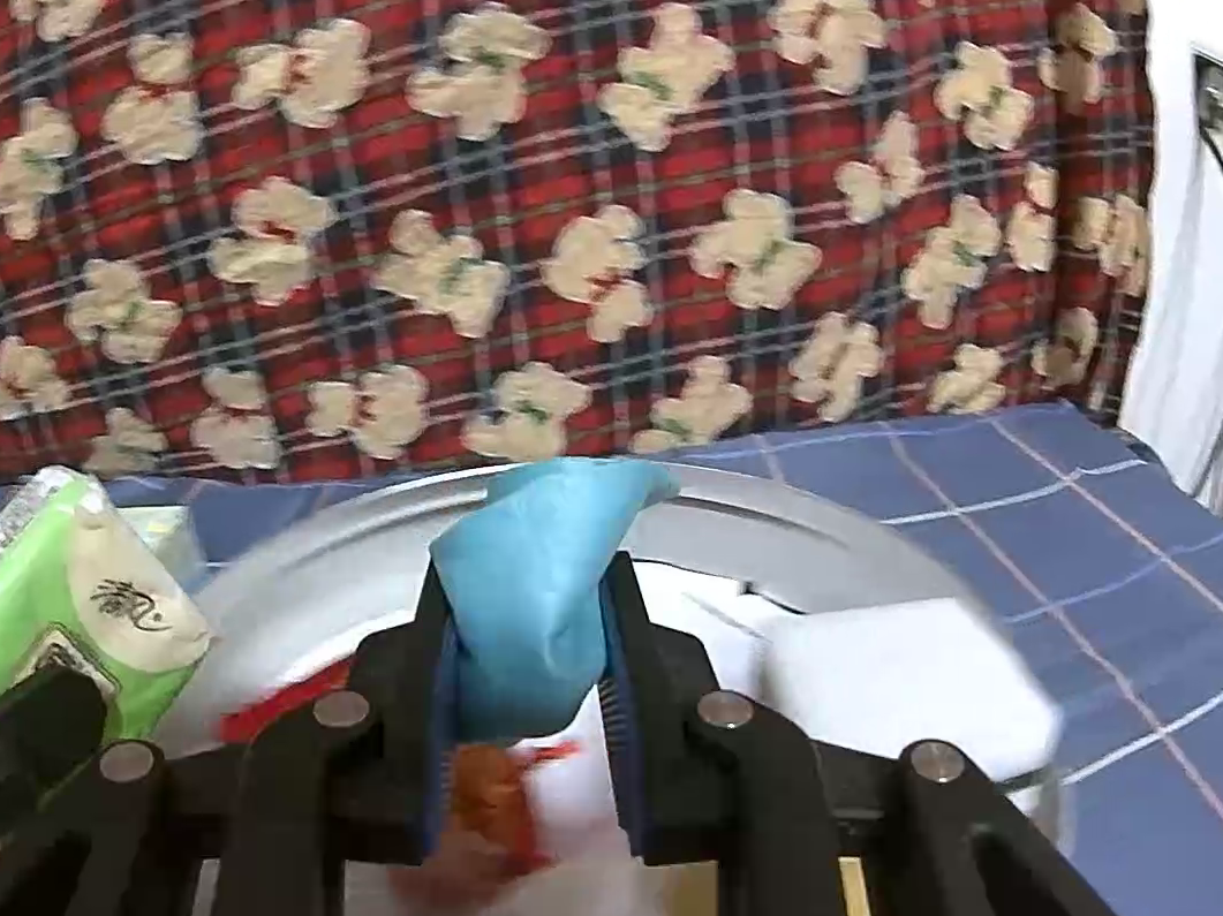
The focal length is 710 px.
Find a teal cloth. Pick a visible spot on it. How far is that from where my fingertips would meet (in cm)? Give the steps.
Where the fingertips would meet: at (529, 585), depth ≈ 12.9 cm
Teal cloth: at (525, 561), depth ≈ 9.5 cm
Ahead = object depth - fingertip depth = 9.5 - 12.9 = -3.4 cm
Right of the fingertips ≈ -0.1 cm
Down from the fingertips ≈ -1.3 cm
Total distance = √(ahead² + right² + down²) = √((-3.4)² + (-0.1)² + (-1.3)²) = 3.6 cm
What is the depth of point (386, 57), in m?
0.34
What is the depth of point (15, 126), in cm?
32.1
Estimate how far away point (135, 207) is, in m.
0.35
